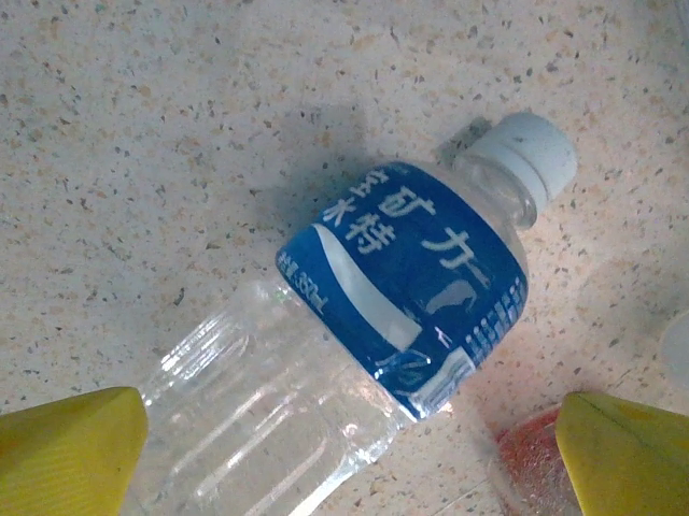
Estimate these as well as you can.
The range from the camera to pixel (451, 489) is 19.0 cm.
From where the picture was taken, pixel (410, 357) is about 10.6 cm away.
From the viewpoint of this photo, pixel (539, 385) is 17.7 cm away.
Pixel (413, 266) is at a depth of 10.8 cm.
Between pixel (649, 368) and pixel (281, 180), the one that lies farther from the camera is pixel (649, 368).
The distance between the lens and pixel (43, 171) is 14.4 cm.
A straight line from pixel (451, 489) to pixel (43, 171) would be 21.0 cm long.
